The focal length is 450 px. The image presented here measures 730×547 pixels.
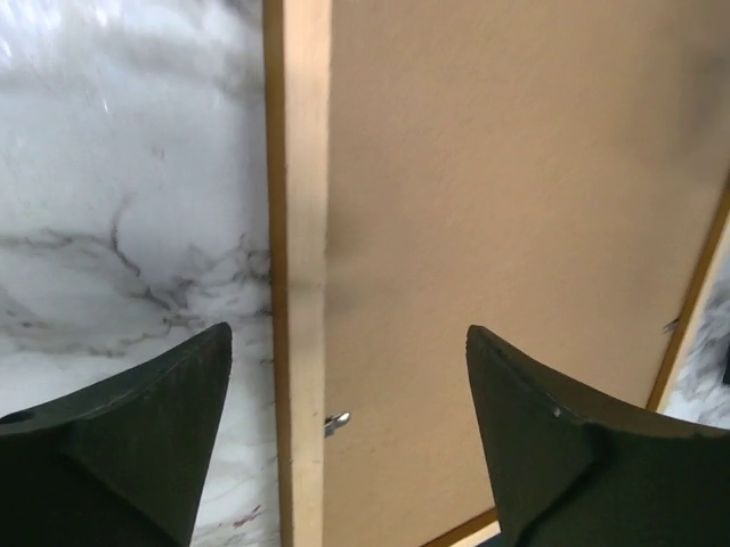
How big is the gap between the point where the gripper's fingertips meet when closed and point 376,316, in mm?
49

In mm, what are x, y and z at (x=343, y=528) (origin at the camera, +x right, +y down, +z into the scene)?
(-14, 136, 242)

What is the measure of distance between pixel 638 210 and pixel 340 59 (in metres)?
0.209

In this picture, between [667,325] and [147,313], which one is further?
[667,325]

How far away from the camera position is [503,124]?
19.4cm

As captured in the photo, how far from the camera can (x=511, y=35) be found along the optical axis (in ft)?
0.590

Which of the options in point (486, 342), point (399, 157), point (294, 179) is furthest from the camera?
point (399, 157)

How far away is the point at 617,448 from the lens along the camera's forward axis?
6.0cm

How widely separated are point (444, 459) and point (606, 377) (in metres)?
0.147

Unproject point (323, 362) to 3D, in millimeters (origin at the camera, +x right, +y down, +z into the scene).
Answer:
(-19, 34, 183)

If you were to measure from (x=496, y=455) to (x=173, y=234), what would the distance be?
0.401 ft

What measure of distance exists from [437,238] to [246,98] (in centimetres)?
9.7

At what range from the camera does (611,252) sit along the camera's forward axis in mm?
268

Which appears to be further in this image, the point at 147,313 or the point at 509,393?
the point at 147,313

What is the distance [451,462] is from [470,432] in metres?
0.022

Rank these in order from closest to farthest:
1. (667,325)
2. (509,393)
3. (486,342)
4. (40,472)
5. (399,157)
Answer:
(40,472) < (509,393) < (486,342) < (399,157) < (667,325)

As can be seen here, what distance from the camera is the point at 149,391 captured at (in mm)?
93

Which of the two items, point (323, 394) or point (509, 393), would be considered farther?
point (323, 394)

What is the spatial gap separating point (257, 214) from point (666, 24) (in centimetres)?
22.3

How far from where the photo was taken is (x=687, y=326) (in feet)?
1.147

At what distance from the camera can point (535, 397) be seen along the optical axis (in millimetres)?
89

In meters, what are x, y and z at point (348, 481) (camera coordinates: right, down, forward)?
(-0.010, 0.104, 0.229)

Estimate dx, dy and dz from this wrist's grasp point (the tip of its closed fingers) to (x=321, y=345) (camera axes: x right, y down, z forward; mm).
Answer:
(-12, 8, 30)

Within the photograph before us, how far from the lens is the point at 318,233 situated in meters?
0.161

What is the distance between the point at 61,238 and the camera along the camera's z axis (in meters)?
0.136

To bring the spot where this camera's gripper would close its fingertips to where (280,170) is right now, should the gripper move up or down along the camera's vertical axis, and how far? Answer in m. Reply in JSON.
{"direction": "up", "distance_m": 0.055}

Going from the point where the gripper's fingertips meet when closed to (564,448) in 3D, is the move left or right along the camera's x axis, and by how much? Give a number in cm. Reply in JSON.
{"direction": "right", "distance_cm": 4.1}
